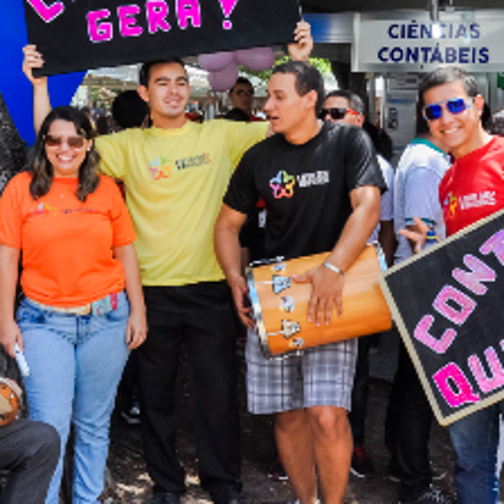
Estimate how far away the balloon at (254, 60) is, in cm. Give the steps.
Endpoints: (236, 61), (274, 56)
Physical size ≈ 27.0 cm
Size in pixels = √((274 − 236)² + (61 − 56)²) = 38 px
Focal length ≈ 890 px
Distance = focal length × physical size ÷ size in pixels = 890 × 27.0 ÷ 38 = 632.4 cm
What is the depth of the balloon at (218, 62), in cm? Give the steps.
Endpoints: (198, 63), (234, 58)
Physical size ≈ 25.9 cm
Size in pixels = √((234 − 198)² + (63 − 58)²) = 36 px
Distance = focal length × physical size ÷ size in pixels = 890 × 25.9 ÷ 36 = 640.3 cm
